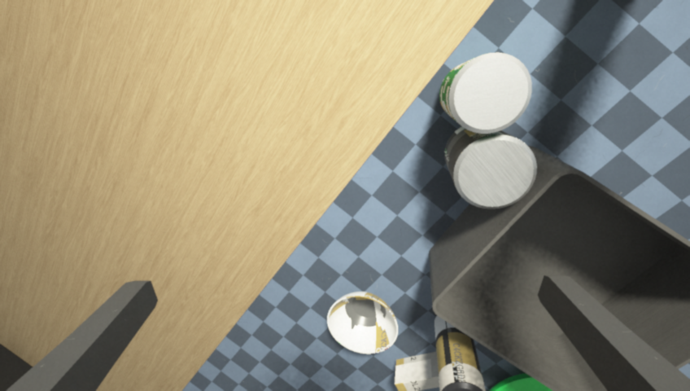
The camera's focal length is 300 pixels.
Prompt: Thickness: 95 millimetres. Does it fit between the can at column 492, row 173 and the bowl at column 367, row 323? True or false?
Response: true

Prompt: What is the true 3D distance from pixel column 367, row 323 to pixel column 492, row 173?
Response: 336 millimetres

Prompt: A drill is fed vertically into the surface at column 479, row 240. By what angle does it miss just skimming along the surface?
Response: 0°

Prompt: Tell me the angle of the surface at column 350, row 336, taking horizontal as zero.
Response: 62°

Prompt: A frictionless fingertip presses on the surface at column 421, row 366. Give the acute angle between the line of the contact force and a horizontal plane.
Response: 0°

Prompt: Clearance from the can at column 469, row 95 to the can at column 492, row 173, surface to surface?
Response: 4 millimetres

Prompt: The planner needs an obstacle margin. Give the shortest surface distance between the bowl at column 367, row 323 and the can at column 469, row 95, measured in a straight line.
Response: 267 millimetres

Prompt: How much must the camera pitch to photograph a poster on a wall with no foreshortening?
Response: 67°

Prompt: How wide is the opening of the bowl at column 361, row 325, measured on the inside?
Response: 105 millimetres

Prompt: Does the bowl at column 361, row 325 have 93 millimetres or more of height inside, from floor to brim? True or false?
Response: false

